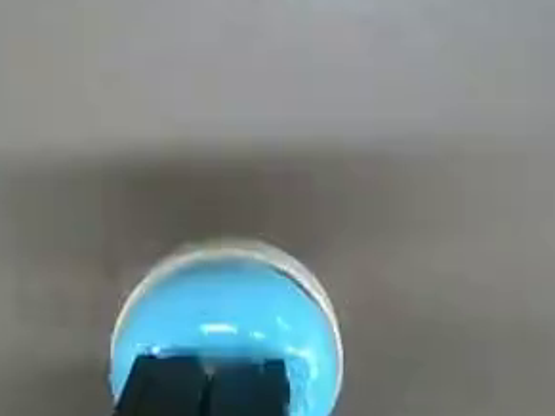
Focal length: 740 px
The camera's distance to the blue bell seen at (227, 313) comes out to eighteen centimetres.
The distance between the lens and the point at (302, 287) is twenty centimetres.
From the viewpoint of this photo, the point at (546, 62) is twenty centimetres away.
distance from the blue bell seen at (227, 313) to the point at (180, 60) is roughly seven centimetres
